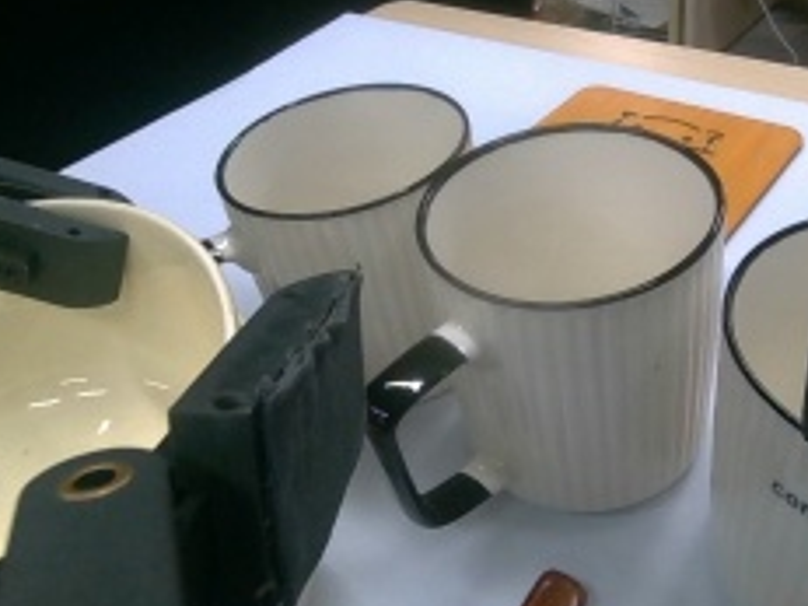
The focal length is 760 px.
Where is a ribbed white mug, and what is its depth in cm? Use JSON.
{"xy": [571, 215], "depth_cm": 26.0}
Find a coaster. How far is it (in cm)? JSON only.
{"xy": [746, 148], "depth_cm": 39.8}
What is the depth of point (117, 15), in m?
1.181
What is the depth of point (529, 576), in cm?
23.3
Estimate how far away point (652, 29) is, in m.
2.002
